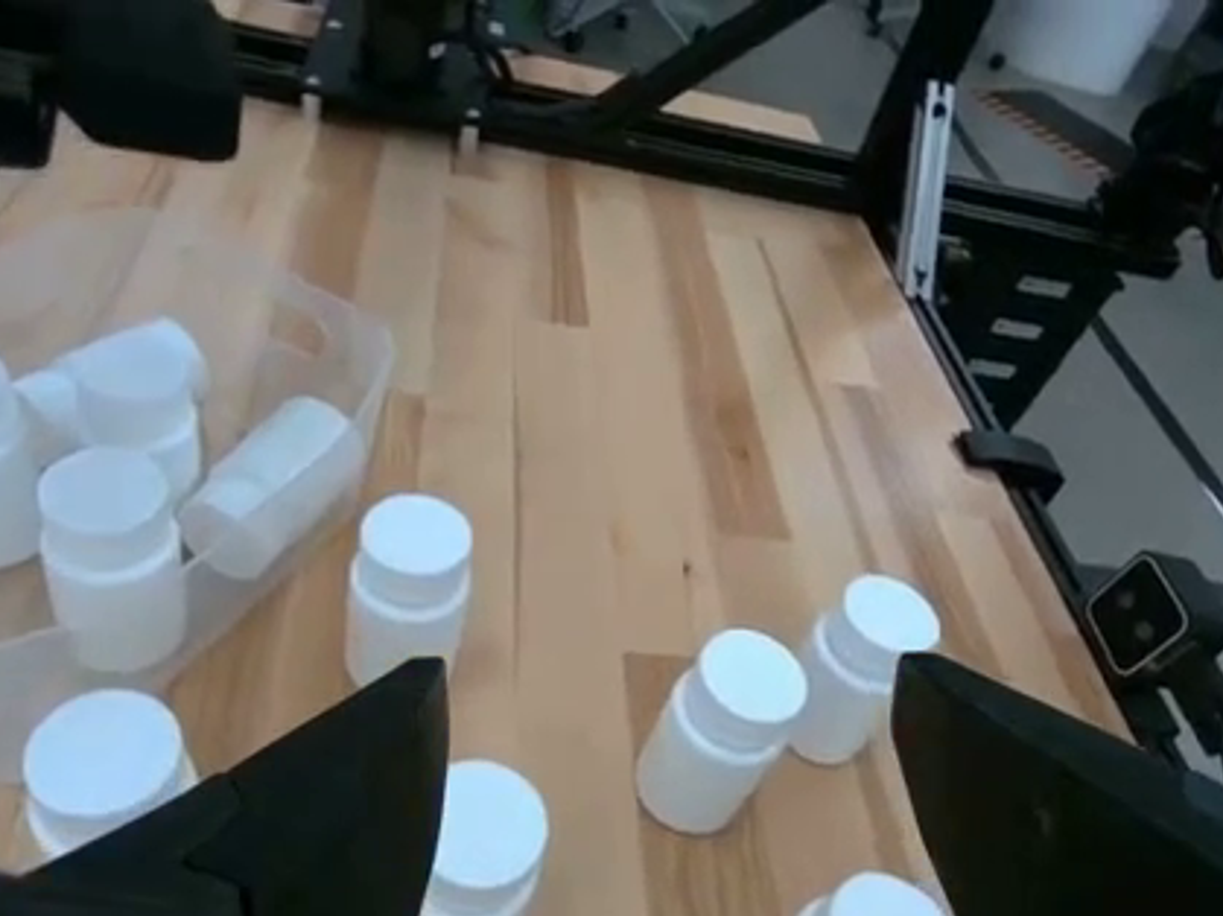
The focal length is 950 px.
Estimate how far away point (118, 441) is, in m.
0.32
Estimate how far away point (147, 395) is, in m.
0.32
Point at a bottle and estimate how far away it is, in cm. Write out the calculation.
Location: (737, 701)
Endpoints: (667, 706), (774, 760)
Size in the image = √((774 − 667)² + (760 − 706)²) = 120 px
Real size ≈ 3.7 cm
Distance = focal length × real size / size in the image = 950 × 3.7 / 120 = 29.3 cm
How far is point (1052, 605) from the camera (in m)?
0.46
